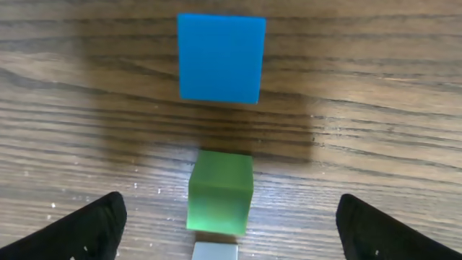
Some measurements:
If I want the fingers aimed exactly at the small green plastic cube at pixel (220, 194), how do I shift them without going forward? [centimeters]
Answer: left by 0.4 cm, then up by 0.7 cm
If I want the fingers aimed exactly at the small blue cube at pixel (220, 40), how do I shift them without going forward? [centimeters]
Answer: left by 0.3 cm, then up by 6.5 cm
